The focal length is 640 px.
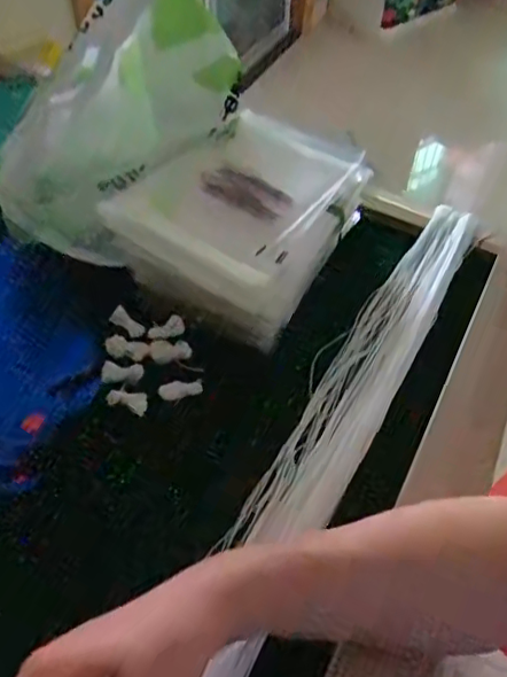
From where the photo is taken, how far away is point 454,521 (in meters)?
0.372

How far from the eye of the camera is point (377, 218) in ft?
2.090

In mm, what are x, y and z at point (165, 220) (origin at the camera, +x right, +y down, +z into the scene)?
(-68, -92, 506)

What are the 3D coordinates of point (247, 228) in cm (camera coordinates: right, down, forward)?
(-0.5, -8.7, 50.9)

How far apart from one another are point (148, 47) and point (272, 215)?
0.648 feet

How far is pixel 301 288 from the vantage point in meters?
0.509

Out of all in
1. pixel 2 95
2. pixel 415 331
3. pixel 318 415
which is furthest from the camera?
pixel 2 95

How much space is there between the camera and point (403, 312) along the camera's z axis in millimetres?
573

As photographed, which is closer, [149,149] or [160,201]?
[160,201]

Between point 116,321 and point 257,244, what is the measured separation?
0.433 feet

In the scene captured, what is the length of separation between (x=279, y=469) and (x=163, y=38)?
379 millimetres

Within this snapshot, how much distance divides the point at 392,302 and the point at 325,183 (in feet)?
0.405

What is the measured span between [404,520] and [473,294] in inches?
13.47

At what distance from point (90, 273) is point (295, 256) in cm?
16.9

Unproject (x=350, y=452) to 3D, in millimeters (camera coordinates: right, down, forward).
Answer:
(79, 92, 512)

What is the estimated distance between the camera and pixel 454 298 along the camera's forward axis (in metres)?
0.653

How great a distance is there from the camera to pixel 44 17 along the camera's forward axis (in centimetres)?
146.2

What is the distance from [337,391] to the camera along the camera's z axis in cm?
50.9

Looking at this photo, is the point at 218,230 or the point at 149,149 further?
the point at 149,149

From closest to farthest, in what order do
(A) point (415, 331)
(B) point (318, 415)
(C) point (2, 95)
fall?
(B) point (318, 415) → (A) point (415, 331) → (C) point (2, 95)

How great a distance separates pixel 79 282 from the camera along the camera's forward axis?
53.1 cm

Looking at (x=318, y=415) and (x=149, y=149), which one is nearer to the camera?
(x=318, y=415)

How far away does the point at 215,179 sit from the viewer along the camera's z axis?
558mm
